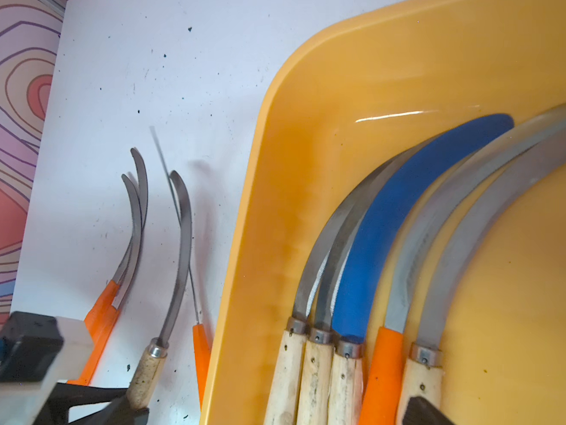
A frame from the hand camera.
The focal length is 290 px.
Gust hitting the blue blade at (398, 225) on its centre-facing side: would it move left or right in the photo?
right
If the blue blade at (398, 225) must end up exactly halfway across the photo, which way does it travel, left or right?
left
